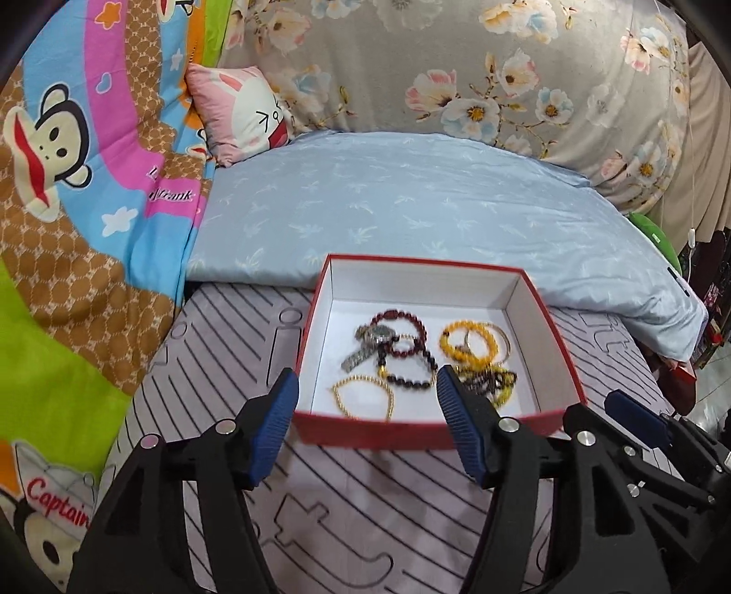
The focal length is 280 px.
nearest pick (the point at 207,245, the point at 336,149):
point at 207,245
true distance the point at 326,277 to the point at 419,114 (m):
0.875
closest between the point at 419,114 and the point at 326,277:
point at 326,277
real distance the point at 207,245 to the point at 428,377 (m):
0.335
